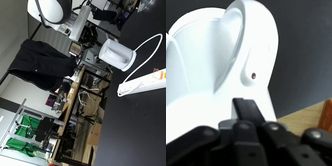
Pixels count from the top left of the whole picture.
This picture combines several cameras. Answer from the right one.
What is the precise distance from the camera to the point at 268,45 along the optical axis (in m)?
0.210

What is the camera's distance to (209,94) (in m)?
0.213

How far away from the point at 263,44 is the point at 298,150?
116 millimetres

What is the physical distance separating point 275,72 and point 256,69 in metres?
0.227

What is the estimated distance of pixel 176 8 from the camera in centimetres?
33.7

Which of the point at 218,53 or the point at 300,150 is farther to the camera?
the point at 218,53

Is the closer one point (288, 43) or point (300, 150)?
point (300, 150)

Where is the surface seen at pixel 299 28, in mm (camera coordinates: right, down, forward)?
(69, -78, 388)

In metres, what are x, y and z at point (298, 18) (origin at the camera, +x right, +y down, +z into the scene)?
(0.065, -0.089, 0.377)

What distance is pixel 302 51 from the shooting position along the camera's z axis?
0.413m

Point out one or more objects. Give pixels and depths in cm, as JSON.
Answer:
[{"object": "kettle", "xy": [197, 65], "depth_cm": 24.7}]

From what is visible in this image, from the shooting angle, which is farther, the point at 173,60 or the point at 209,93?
the point at 173,60

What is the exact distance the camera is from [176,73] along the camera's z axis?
0.826ft

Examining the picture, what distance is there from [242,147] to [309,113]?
157.7 centimetres

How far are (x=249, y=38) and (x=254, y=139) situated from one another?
0.351ft

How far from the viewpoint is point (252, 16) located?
0.725ft

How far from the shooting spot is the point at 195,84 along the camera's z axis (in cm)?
22.6

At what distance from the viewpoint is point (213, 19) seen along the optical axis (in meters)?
0.324
